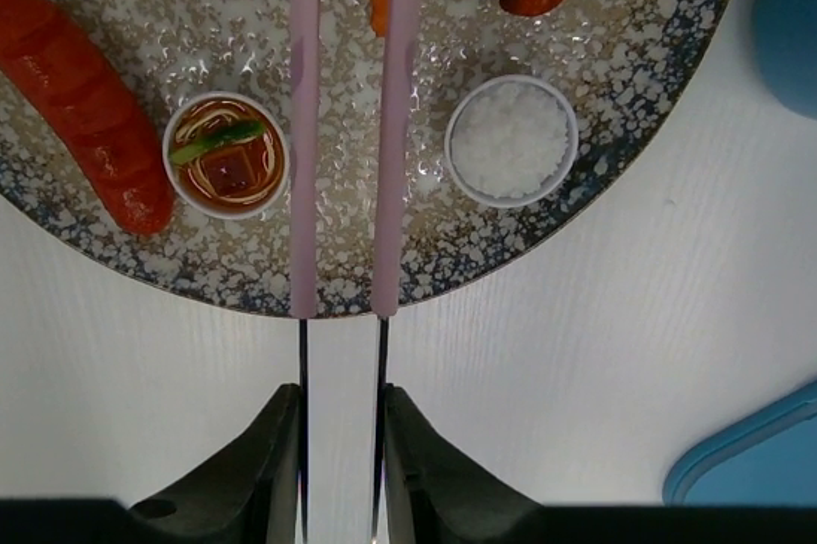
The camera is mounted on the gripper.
the white rice cup at pixel 498,201 L-R distance from jaws (cm): right 5.1
the red sausage at pixel 21,30 horizontal side vs hand: left
fingers to the speckled plate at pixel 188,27 forward along the gripper's axis (cm): 11.9
the speckled plate sideways correction (cm): left 5.5
